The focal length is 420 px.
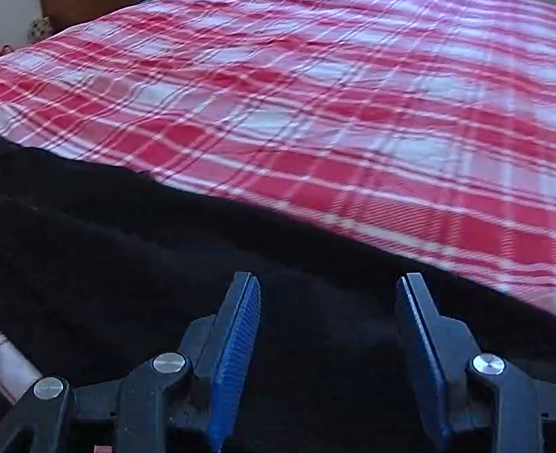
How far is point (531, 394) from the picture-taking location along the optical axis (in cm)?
6.1

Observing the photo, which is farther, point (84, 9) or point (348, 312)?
point (84, 9)

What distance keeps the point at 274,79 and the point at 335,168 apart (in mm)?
188

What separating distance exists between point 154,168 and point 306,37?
1.266 ft

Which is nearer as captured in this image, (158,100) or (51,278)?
(51,278)

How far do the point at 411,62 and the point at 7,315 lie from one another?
0.529m

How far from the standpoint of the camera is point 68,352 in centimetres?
18.0

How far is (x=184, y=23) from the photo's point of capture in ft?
2.126

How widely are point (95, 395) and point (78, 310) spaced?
13.6 cm

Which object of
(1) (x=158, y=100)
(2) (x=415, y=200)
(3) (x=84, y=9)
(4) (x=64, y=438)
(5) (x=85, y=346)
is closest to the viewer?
(4) (x=64, y=438)

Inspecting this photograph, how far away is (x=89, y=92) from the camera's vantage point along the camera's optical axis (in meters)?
0.431

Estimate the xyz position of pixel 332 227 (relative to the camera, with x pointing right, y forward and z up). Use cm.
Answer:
(3.4, 26.4, -0.1)

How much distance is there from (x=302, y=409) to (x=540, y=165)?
0.304 m

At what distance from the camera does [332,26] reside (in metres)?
0.641

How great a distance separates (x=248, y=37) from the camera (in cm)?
58.3

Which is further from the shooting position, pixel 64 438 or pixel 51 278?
pixel 51 278

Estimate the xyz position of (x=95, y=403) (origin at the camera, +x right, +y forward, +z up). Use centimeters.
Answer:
(-3.6, 7.2, -3.6)

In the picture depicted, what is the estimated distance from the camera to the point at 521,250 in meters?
0.240

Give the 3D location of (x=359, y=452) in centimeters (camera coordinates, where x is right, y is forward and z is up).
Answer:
(2.8, 13.9, -8.6)

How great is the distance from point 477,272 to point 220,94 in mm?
312

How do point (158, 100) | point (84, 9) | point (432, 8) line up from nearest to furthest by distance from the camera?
point (158, 100)
point (432, 8)
point (84, 9)

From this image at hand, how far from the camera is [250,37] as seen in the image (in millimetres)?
583

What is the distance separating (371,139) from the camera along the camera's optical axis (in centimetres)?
35.3
